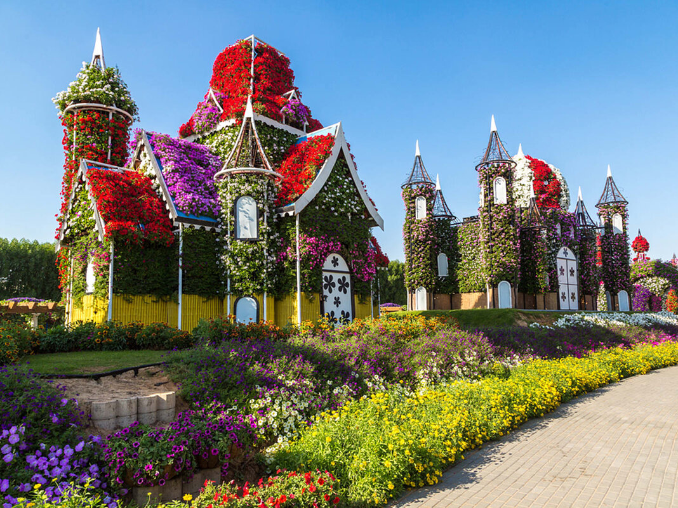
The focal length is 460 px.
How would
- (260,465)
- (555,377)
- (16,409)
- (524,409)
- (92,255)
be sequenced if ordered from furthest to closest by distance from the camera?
(92,255), (555,377), (524,409), (260,465), (16,409)

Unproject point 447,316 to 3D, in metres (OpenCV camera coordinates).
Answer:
(5.95, 3.42, 25.09)

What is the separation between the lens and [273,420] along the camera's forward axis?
7.00m

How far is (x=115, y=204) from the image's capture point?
15670 millimetres

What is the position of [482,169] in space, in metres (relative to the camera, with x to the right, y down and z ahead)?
(9.54, -5.67, 30.38)

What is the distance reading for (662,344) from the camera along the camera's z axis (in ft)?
69.7

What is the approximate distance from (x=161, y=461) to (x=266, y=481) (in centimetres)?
148

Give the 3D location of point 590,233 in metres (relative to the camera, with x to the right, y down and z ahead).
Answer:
(19.91, -1.61, 36.13)

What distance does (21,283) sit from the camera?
37.9 meters

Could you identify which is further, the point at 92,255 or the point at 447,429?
the point at 92,255

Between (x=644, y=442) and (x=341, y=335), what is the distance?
6.90 meters

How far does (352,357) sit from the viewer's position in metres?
9.80

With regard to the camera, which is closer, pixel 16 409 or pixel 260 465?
pixel 16 409

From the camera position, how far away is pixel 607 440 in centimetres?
783

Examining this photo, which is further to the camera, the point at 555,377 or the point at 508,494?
the point at 555,377

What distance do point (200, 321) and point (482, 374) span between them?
744 cm

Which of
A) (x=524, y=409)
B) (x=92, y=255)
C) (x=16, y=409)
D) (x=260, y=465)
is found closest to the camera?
(x=16, y=409)

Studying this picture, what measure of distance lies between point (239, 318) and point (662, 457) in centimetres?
1375

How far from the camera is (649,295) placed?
4376 centimetres

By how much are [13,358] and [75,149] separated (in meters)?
13.3

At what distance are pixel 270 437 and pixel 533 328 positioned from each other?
50.8 feet

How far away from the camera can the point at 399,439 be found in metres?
6.05

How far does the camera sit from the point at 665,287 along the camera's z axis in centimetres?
4217
